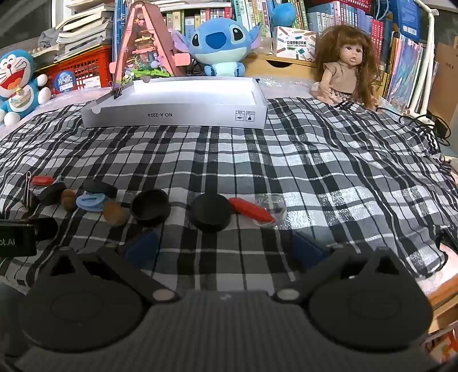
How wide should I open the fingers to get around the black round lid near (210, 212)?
3.3 centimeters.

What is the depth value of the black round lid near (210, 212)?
16.5 centimeters.

